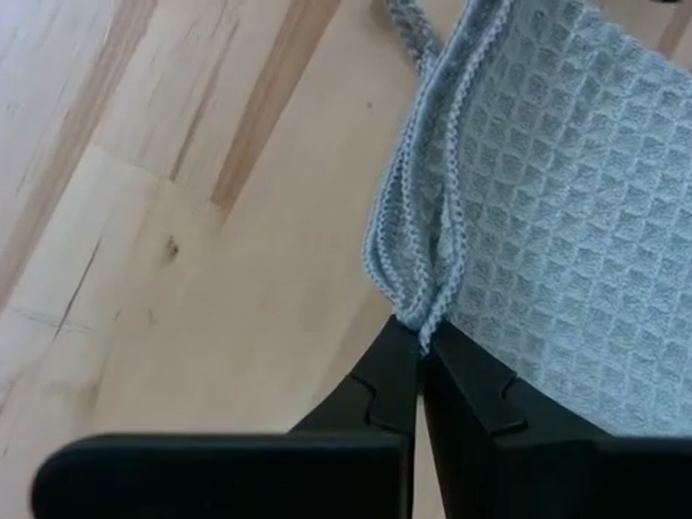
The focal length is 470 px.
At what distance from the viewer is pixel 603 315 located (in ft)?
0.459

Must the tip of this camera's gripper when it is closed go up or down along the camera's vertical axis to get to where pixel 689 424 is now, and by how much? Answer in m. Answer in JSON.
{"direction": "down", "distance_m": 0.034}

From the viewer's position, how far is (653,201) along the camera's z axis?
0.137 m

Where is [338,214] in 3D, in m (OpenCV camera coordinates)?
(-0.002, -0.013, 0.138)

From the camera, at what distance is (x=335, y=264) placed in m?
0.139

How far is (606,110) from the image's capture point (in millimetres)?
133

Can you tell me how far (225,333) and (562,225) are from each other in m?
0.106

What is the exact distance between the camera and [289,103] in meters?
0.138

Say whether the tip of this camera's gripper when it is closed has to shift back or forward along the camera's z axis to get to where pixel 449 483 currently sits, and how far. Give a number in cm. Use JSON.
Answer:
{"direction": "back", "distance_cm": 3.0}

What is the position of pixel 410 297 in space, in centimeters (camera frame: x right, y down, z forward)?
(1.5, 0.9, 10.8)

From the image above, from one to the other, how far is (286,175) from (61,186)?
0.220ft

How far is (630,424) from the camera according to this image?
0.141 m

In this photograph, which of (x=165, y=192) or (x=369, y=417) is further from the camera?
(x=165, y=192)

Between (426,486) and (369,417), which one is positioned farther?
(426,486)

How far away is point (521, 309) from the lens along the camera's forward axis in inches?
5.39

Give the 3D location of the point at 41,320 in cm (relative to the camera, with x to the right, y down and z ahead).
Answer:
(-9.2, 1.8, 14.5)

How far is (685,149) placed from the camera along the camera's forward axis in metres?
0.135

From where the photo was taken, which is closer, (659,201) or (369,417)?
(369,417)

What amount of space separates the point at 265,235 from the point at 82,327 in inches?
2.45

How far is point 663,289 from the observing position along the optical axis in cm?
14.2

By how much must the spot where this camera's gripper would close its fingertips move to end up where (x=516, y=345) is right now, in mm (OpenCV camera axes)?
(34, 6, 28)

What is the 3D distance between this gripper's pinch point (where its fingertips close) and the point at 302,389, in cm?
4.9

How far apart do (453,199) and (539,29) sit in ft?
0.182

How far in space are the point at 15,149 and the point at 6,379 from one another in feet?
0.228

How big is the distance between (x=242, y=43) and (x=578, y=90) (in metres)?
0.099
